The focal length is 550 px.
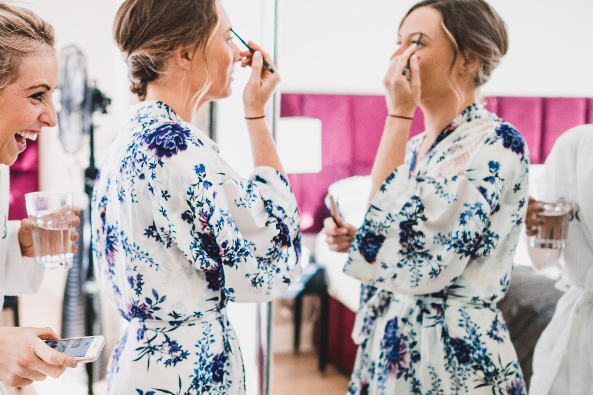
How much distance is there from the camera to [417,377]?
1097 mm

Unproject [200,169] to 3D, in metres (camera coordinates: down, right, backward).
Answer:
(-0.05, -0.17, -0.97)

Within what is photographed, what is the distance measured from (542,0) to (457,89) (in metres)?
0.23

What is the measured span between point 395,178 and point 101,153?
7.50 feet

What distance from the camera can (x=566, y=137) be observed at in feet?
2.94

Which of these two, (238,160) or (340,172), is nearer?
(340,172)

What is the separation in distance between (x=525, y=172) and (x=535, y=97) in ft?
0.44

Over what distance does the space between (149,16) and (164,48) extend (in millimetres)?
71

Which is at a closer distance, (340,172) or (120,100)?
(340,172)

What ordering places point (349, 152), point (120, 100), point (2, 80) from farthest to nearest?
point (120, 100)
point (349, 152)
point (2, 80)

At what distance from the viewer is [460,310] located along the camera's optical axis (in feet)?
3.53

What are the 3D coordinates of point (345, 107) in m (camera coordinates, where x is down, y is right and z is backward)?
(-0.22, 0.12, -1.39)

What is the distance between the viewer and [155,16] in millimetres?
1089

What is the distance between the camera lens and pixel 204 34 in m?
1.12

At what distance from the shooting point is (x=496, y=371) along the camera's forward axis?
1038mm

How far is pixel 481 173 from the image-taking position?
102cm

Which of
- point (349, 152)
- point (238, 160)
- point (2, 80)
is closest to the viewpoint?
point (2, 80)

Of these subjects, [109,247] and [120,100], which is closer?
[109,247]

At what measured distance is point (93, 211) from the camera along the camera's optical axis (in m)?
1.12

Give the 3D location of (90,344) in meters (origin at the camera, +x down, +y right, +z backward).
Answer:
(0.22, -0.31, -0.81)

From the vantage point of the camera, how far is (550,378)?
954mm

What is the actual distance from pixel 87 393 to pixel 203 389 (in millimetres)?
2073

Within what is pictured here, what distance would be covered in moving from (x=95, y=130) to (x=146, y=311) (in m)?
2.08
